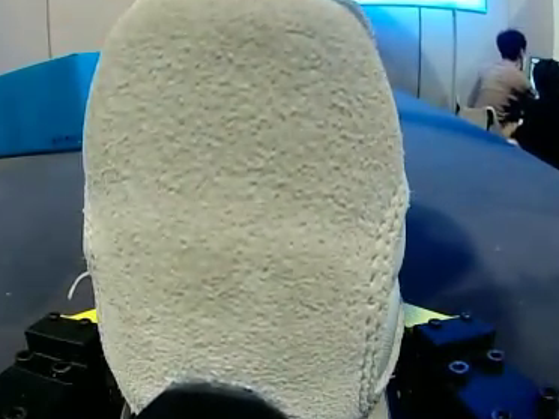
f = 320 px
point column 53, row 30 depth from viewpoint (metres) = 1.71
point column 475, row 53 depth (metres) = 1.61
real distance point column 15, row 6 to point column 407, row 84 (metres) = 2.99
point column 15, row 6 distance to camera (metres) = 1.35
